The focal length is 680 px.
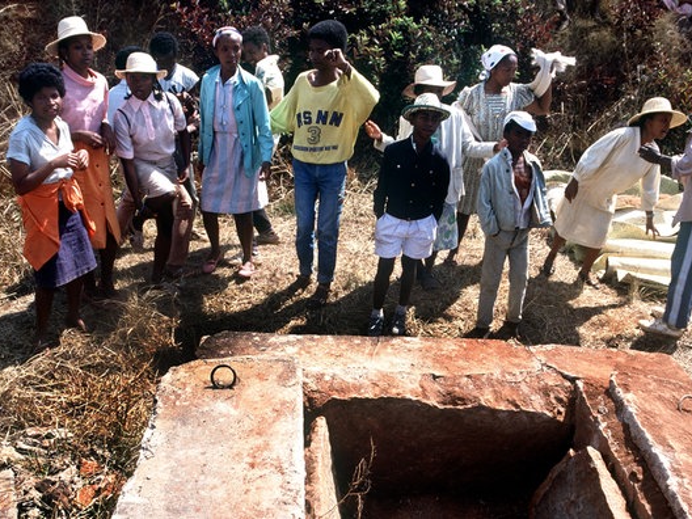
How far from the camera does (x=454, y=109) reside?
454 cm

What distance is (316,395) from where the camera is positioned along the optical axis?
2.92m

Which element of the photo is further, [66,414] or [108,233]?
[108,233]

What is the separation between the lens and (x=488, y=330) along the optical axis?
446 centimetres

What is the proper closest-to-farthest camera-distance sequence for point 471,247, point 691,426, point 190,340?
point 691,426
point 190,340
point 471,247

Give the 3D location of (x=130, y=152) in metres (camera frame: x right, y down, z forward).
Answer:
(-1.33, -0.66, 4.25)

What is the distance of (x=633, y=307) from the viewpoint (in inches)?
198

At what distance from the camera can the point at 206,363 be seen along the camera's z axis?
291 centimetres

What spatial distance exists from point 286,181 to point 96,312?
2821 mm

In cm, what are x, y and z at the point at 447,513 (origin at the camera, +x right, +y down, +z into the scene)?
(51, 128, 340)

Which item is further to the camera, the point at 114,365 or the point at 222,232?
the point at 222,232

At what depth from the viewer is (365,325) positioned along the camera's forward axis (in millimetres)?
4584

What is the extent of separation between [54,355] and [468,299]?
2.78 m

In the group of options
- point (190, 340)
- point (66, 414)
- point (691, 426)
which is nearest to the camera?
point (691, 426)

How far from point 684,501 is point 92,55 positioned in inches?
149

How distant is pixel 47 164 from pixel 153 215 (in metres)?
1.49

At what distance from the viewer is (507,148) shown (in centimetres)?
401

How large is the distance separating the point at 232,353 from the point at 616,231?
398 cm

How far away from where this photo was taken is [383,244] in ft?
13.7

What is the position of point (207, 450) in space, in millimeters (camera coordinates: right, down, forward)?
(-487, 673, 2410)

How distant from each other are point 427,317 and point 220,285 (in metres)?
1.49

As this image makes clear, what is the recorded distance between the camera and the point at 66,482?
10.0ft

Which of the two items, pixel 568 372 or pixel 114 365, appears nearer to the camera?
pixel 568 372
